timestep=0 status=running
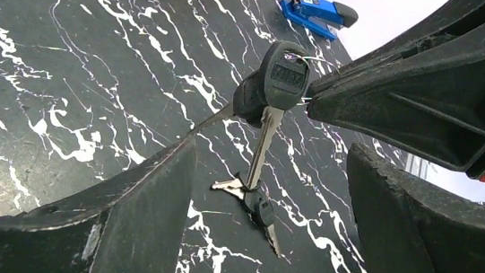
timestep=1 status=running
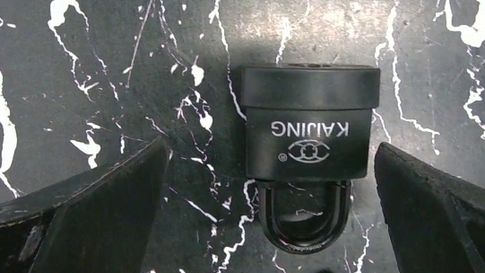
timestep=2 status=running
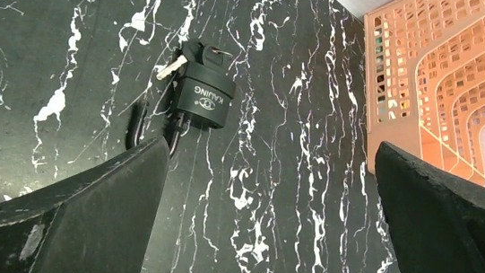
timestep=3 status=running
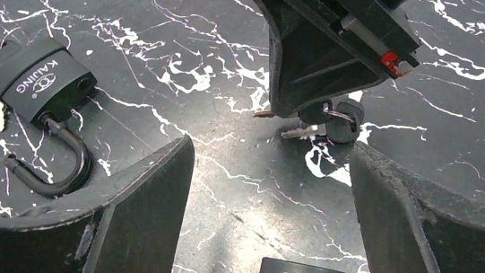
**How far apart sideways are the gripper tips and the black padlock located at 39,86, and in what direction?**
The lateral offset of the black padlock located at 39,86 from the gripper fingertips is 16.0 centimeters left.

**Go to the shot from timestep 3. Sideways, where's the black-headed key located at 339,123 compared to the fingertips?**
Measured left/right from the fingertips, the black-headed key located at 339,123 sits 4.6 centimeters right.

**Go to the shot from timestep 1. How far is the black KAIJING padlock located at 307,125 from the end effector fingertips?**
From the end effector fingertips to the black KAIJING padlock located at 307,125 it is 2.1 centimeters.

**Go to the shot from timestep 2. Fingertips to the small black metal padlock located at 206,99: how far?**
The distance separating the small black metal padlock located at 206,99 from the fingertips is 18.5 centimeters.

